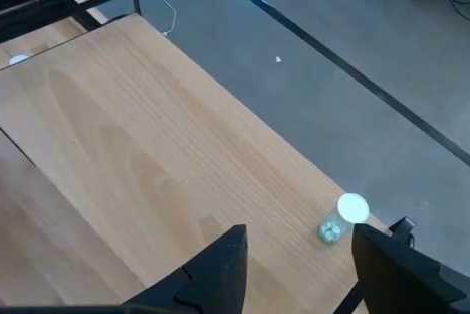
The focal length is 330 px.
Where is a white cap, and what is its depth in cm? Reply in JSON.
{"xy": [351, 202], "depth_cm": 26.0}
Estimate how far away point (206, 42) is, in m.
1.77
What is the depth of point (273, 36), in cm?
187.7
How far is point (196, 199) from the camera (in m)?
0.30
